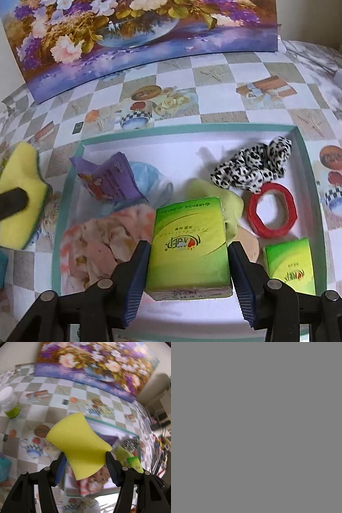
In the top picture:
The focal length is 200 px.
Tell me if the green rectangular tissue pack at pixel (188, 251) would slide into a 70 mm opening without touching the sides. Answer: Yes.
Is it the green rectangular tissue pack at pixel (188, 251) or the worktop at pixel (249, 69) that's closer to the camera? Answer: The green rectangular tissue pack.
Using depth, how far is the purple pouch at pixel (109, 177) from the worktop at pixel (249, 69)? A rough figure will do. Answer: Around 297 mm.
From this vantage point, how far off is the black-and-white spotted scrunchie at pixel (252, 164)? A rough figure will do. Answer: Around 200 mm.
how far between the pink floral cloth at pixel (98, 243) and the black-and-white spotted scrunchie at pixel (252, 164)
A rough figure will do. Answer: Around 167 mm.
